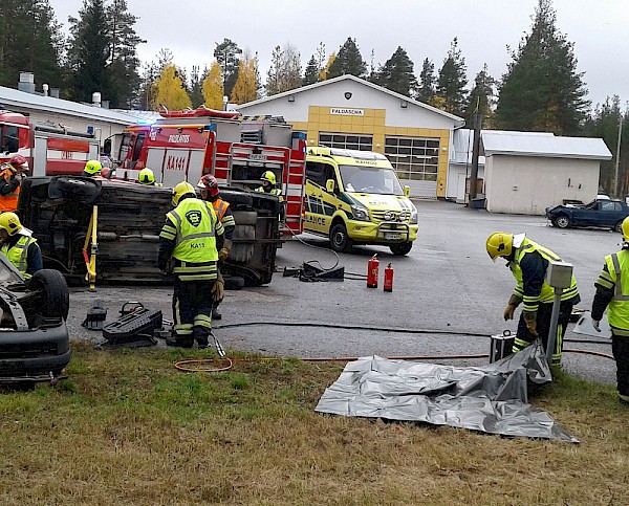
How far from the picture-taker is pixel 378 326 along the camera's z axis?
10789 millimetres

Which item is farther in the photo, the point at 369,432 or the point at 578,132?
the point at 578,132

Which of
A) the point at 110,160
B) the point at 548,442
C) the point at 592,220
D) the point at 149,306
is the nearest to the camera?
the point at 548,442

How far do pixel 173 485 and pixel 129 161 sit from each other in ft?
49.4

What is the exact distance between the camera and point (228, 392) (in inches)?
275

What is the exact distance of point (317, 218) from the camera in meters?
20.0

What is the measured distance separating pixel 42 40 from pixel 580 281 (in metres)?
54.9

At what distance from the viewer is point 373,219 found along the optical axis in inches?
730

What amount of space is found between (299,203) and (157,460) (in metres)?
13.1

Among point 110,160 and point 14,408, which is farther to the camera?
point 110,160

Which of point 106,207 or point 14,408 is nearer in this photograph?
point 14,408

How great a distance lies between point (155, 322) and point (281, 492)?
433cm

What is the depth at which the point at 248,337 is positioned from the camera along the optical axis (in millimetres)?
9523

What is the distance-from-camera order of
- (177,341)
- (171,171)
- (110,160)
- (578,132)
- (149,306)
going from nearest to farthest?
(177,341)
(149,306)
(171,171)
(110,160)
(578,132)

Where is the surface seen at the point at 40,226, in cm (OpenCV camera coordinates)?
(-378, -36, 1127)

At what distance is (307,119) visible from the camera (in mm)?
53531

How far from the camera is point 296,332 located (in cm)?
1002

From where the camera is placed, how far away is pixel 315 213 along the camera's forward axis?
65.7 ft

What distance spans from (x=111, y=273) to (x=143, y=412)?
19.9ft

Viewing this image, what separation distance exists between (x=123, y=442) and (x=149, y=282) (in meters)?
6.91

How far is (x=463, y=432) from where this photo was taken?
618 cm

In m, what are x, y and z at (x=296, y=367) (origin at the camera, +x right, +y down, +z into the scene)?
(-0.18, 1.13, 8.09)

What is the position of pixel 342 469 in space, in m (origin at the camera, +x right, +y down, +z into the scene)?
(0.18, 1.40, 5.27)
